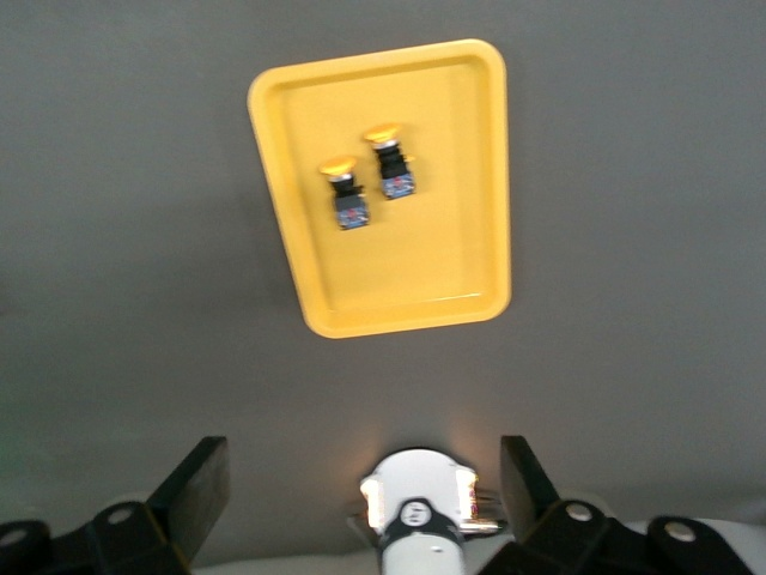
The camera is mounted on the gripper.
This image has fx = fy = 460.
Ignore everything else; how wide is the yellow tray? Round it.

I'd estimate 0.27m.

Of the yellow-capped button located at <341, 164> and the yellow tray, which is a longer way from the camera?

The yellow tray is further.

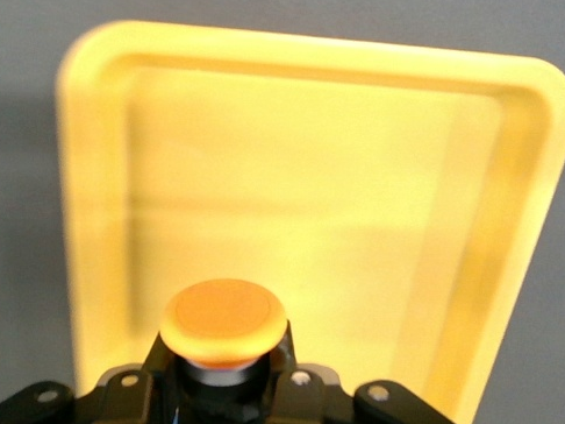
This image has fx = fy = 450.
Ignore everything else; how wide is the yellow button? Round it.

I'd estimate 0.04m.

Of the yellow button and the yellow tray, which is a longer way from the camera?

The yellow tray is further.

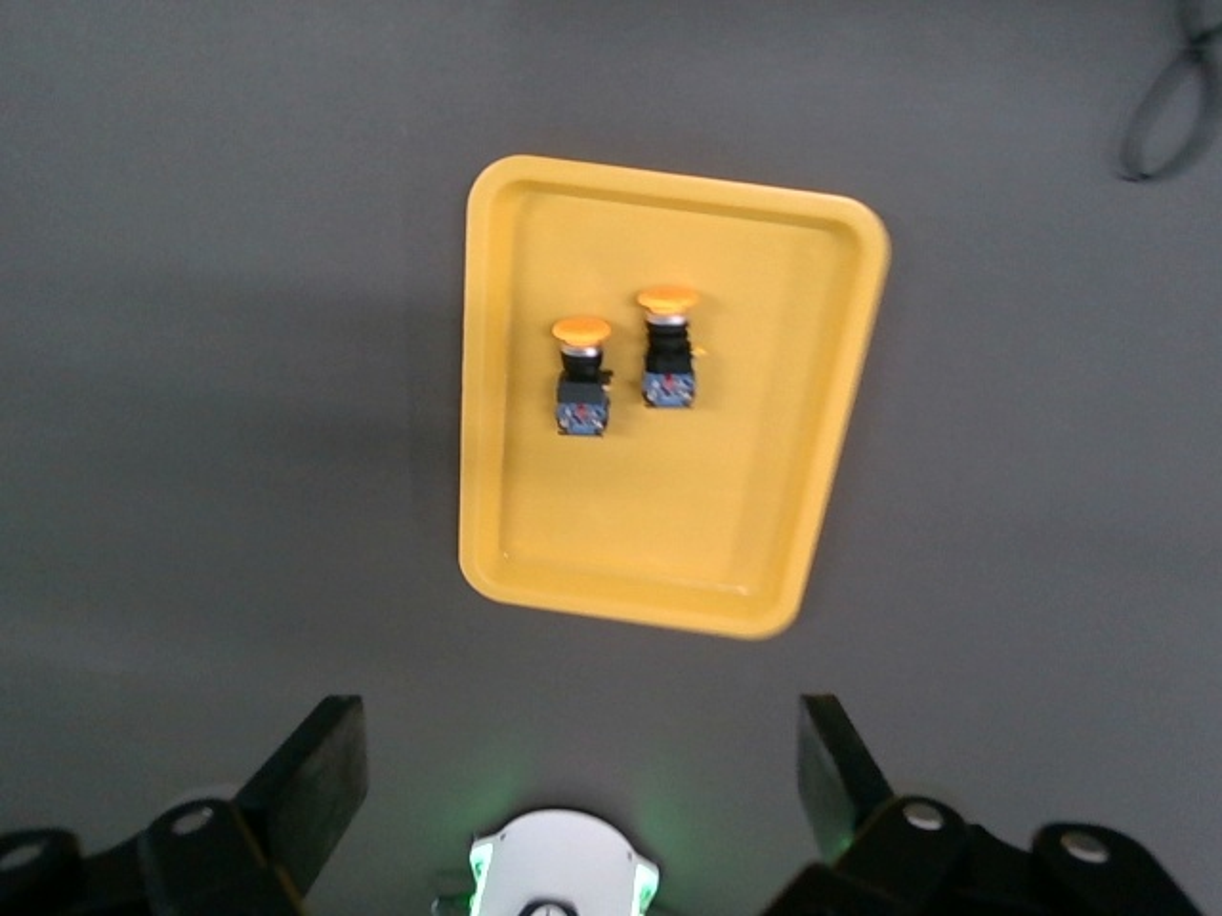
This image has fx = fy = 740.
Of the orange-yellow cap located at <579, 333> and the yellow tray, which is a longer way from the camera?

The yellow tray is further.

